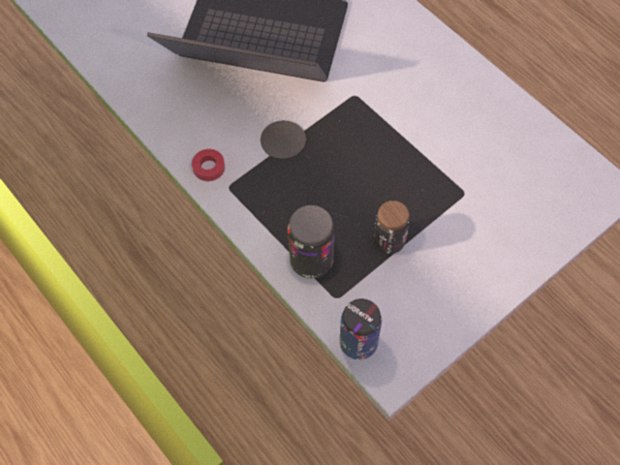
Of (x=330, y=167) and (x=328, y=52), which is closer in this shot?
(x=330, y=167)

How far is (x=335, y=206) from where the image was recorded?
167.1 cm

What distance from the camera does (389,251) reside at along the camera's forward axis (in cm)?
160.5

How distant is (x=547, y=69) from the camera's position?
2695 millimetres

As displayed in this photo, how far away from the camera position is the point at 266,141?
5.702 feet

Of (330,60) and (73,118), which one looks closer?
(330,60)

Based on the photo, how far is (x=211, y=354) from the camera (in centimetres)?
226.2

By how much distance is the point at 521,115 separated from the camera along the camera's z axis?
1.77 m

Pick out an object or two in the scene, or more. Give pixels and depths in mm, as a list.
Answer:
- laptop (263, 33): 1860 mm

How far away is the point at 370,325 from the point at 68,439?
108.9 centimetres

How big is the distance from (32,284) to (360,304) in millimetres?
1256

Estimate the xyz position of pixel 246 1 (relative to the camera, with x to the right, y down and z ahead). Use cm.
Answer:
(-14.1, -51.4, 190.5)

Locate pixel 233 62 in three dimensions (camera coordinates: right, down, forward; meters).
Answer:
(-0.158, -0.354, 1.785)

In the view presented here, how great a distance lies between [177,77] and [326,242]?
1.877 ft

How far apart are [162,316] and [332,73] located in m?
0.87

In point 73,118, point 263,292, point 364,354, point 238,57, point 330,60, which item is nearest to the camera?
point 364,354

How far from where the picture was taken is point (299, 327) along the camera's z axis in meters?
2.29

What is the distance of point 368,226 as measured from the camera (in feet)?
5.41
